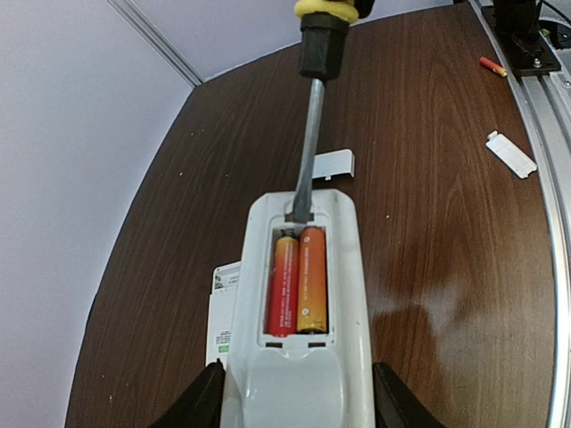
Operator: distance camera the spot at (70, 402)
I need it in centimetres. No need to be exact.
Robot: Somewhere near 41 centimetres.
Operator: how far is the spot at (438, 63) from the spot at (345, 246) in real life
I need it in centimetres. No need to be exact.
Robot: Around 37 centimetres.
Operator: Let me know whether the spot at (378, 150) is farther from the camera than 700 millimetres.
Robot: no
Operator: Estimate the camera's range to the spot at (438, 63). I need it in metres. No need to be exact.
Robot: I'd say 0.34 metres.
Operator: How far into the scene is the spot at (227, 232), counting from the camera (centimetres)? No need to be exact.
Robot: Roughly 39 centimetres from the viewpoint.
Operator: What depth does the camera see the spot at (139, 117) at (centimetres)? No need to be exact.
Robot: Estimated at 64 centimetres.
